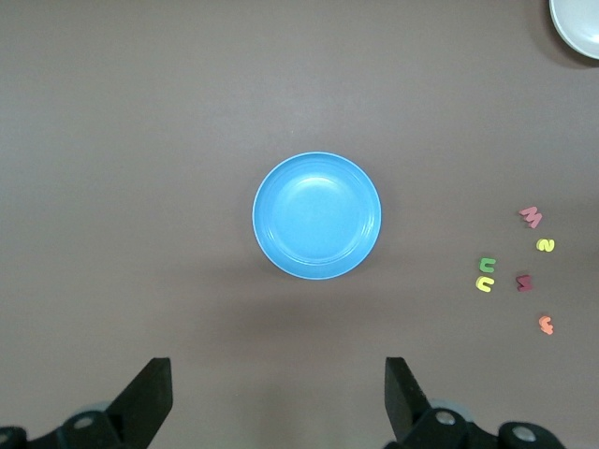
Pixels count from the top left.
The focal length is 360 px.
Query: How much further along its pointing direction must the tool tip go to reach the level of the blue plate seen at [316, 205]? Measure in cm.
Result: About 42 cm along the axis.
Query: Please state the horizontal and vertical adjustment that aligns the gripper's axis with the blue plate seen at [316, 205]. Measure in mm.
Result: It's 32 mm right and 63 mm up.
